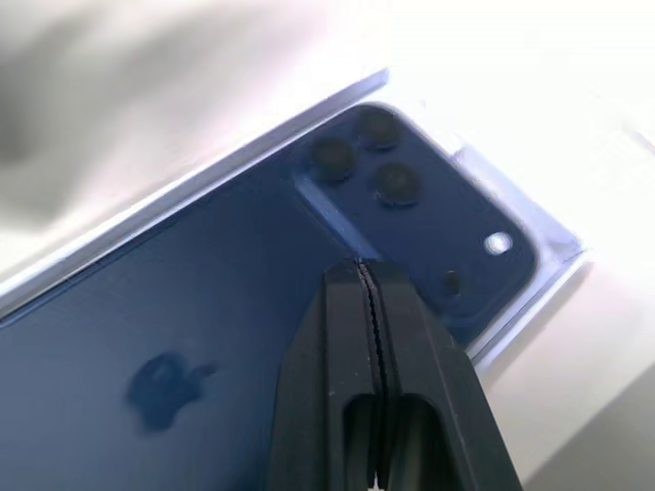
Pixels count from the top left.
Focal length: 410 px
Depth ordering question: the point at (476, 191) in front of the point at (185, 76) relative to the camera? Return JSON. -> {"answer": true}
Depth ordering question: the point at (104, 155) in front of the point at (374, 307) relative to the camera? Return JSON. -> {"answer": false}
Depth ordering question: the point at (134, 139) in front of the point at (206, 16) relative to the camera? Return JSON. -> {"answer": true}
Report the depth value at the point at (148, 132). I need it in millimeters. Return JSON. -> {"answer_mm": 140}
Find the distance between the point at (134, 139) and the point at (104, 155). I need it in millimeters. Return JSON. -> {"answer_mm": 11}
